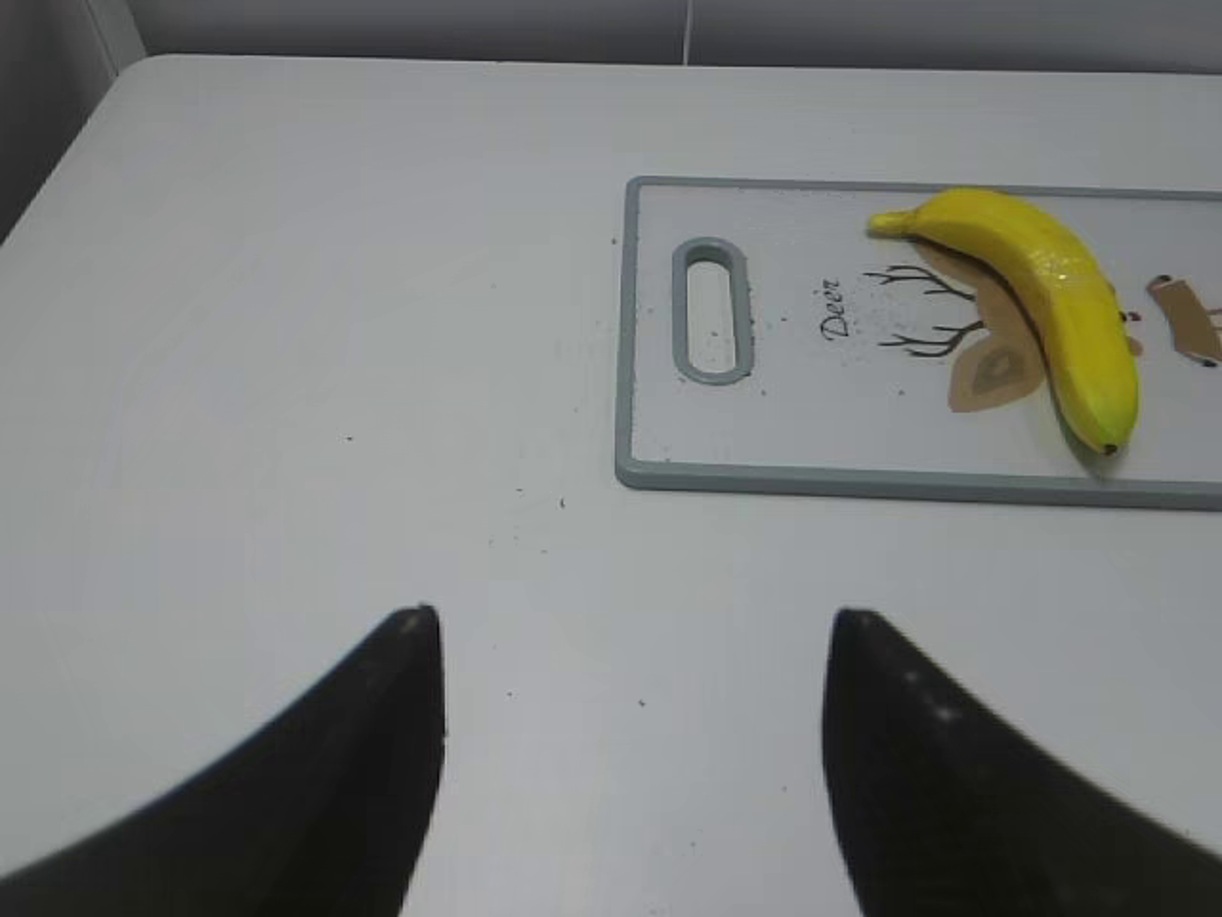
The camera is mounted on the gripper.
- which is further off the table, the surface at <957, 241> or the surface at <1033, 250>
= surface at <1033, 250>
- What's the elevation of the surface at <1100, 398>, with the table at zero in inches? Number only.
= 1.4
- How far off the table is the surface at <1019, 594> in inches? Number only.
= 0.0
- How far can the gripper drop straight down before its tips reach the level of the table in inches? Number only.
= 9.1
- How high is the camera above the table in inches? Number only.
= 13.5
